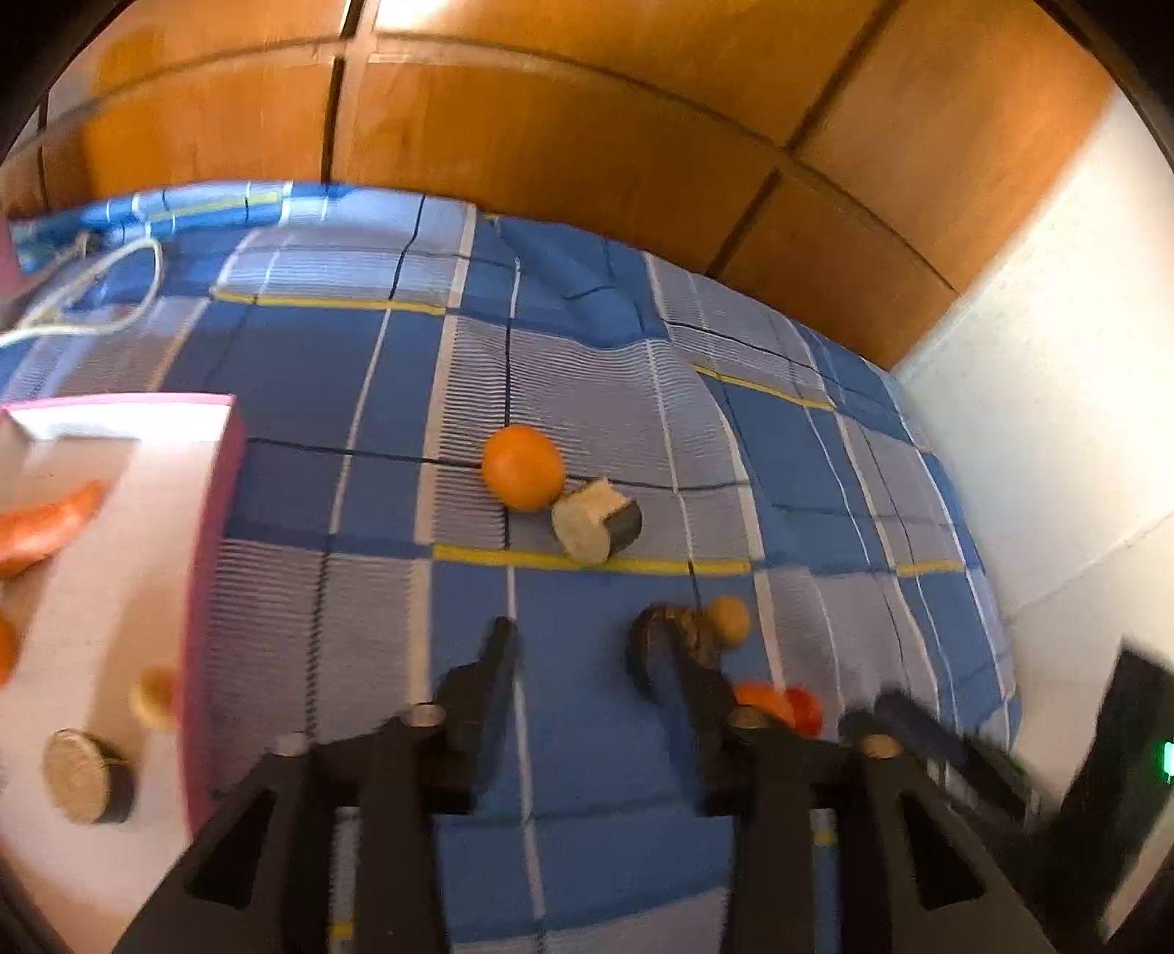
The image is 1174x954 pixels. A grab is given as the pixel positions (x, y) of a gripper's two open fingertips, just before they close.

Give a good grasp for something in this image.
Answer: [[528, 539], [576, 470]]

